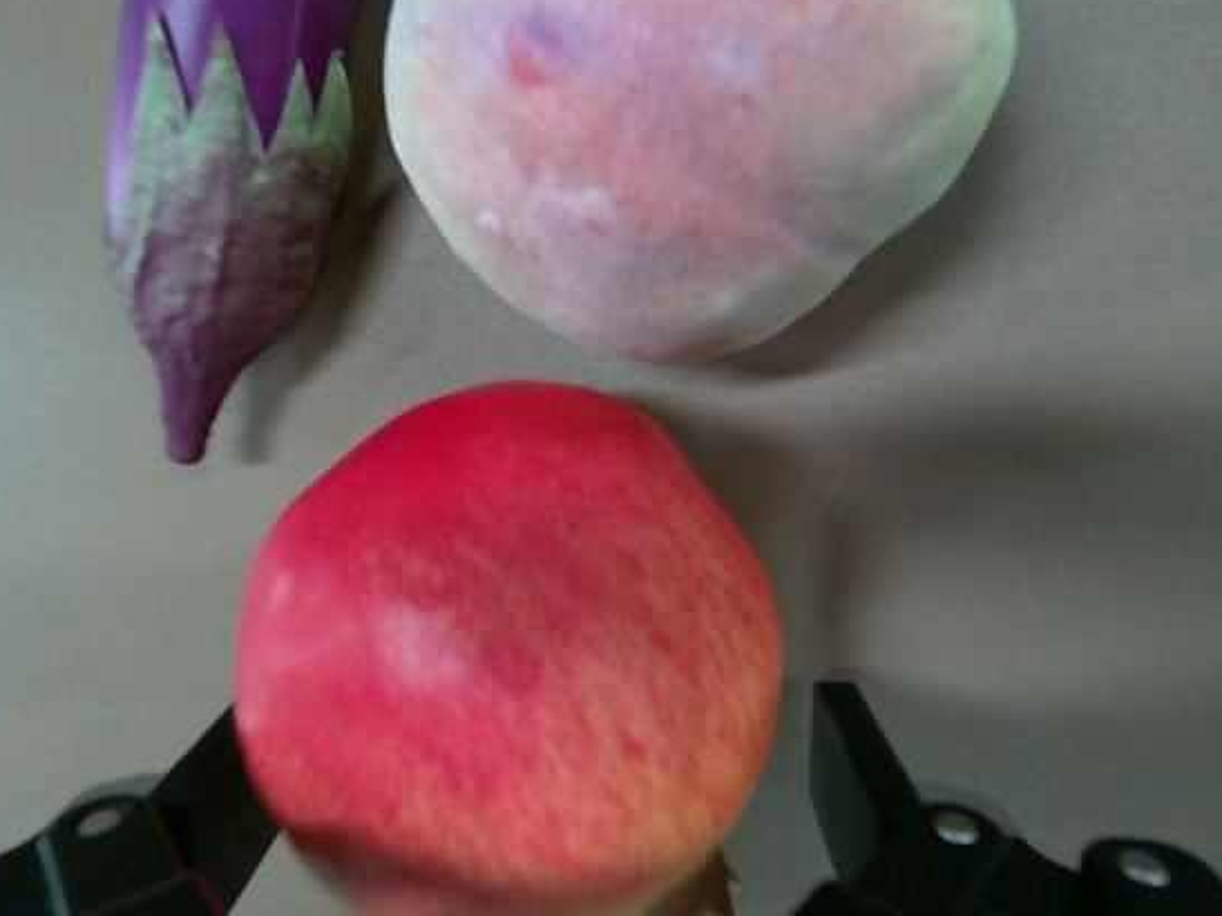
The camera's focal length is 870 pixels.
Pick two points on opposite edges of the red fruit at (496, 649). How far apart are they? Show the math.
Real size ≈ 7.2 cm
Edge pixels: (240, 649), (778, 649)
Size in pixels = 778 − 240 = 538 px
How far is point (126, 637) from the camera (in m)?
0.20
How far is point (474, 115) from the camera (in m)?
0.10
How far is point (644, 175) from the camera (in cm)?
9.9
